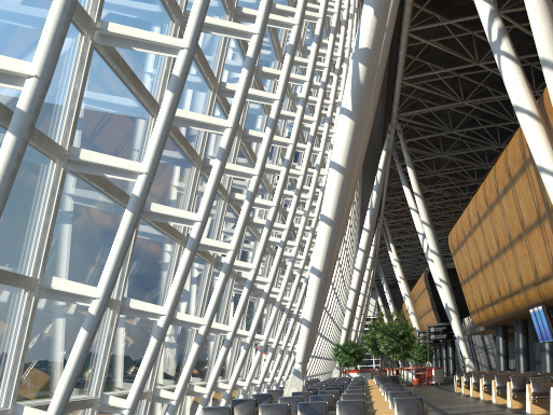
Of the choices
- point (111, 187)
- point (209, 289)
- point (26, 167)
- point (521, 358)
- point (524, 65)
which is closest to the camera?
point (26, 167)

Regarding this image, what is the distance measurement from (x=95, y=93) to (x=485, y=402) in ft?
73.0

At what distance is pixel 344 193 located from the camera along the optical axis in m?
20.4

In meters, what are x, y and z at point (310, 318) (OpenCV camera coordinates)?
(0.75, 2.42, 20.63)

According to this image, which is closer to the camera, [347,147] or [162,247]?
[162,247]

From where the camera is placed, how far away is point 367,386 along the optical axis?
2784 cm

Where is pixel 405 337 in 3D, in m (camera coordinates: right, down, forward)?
(7.22, 7.27, 52.48)

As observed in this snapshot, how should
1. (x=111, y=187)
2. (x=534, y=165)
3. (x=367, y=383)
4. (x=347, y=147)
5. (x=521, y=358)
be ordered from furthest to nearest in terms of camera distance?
(x=521, y=358)
(x=367, y=383)
(x=534, y=165)
(x=347, y=147)
(x=111, y=187)

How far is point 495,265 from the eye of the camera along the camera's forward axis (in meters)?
37.0

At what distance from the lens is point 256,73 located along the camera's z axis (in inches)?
663

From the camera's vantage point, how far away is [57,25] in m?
5.68

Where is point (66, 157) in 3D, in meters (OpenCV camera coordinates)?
(-1.77, -0.40, 8.40)

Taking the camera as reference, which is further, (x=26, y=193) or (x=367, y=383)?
(x=367, y=383)

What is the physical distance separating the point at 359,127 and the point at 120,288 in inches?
407

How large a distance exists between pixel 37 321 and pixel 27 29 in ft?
8.57

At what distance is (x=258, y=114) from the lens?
60.5 feet

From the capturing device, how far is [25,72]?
563 centimetres

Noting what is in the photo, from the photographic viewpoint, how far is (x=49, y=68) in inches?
223

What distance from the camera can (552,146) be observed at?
23.0 metres

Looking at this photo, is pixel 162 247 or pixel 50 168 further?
pixel 162 247

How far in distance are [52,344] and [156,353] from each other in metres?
1.87

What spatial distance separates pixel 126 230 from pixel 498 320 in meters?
35.9

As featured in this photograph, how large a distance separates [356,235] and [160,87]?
4616 centimetres
